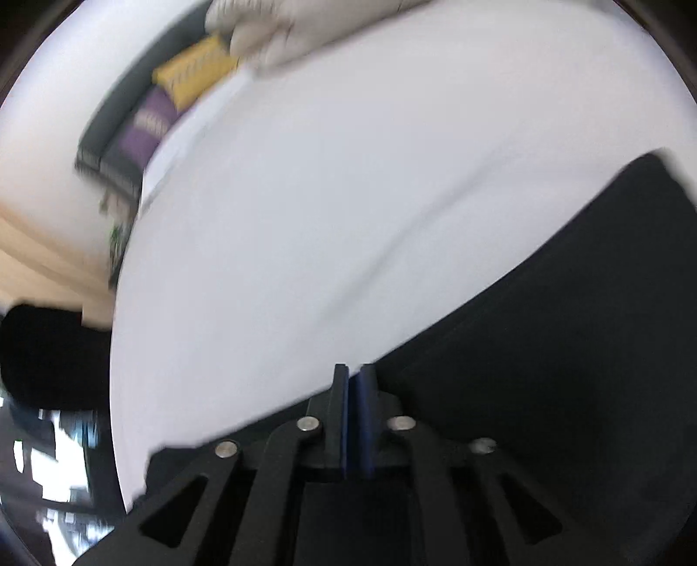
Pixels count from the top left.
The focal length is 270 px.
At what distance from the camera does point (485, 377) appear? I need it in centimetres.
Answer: 10.3
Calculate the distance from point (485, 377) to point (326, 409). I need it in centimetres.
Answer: 6.8
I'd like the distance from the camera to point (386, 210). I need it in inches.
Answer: 7.1
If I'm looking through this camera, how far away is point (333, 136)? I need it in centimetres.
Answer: 25.6
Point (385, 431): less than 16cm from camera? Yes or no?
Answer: yes
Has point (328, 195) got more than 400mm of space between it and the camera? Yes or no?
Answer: no
